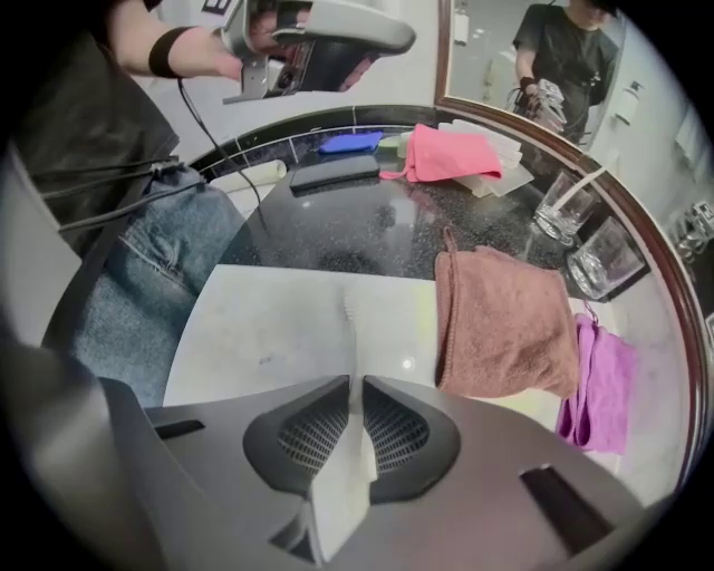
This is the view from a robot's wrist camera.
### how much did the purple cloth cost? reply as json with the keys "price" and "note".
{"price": null, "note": "can't tell the price from a photo"}

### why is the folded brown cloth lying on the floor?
the brown cloth isn't on the floor, it's on the counter.

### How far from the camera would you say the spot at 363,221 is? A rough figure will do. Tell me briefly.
Roughly 21 centimeters from the viewpoint.

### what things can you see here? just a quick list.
cloths, clear glasses, a mirror, a dark counter, a white board, a person, a gripper

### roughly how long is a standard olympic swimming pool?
50 metres

